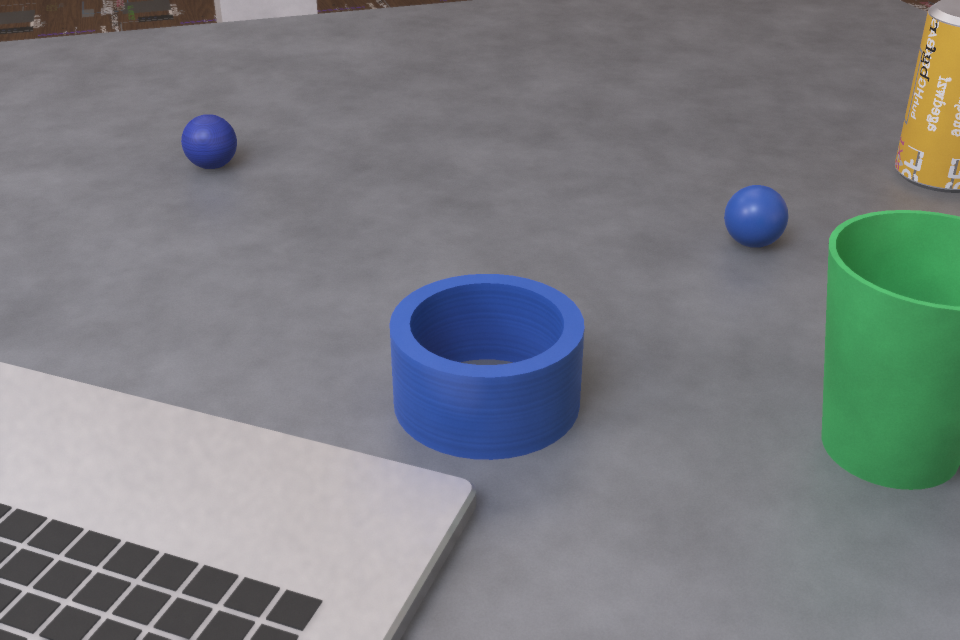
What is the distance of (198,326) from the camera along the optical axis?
2.044ft

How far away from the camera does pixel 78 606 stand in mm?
427

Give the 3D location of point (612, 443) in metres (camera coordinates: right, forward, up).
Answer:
(0.065, 0.532, -0.060)

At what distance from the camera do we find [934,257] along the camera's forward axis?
1.693ft

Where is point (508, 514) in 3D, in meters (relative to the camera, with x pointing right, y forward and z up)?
(0.013, 0.489, -0.087)

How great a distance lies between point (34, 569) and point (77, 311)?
0.750 feet

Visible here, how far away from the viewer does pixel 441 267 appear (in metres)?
0.68

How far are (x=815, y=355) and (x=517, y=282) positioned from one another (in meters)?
0.17

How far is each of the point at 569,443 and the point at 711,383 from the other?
0.09m

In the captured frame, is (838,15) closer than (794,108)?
No

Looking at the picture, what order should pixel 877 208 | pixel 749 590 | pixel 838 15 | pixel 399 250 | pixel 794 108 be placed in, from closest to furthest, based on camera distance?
pixel 749 590
pixel 399 250
pixel 877 208
pixel 794 108
pixel 838 15

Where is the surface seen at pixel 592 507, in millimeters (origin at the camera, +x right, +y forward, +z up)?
(51, 493, -85)

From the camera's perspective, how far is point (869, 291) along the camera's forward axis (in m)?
0.45

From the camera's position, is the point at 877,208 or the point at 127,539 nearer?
the point at 127,539

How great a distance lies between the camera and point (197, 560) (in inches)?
17.63

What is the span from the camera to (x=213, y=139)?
30.82 inches

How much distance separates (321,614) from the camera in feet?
1.39

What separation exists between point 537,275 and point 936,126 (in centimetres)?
30.9

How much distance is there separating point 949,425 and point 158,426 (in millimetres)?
363

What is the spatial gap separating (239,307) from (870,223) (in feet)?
1.15

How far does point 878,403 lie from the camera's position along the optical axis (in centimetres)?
47.9

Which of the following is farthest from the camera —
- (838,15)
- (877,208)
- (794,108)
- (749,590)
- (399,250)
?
(838,15)
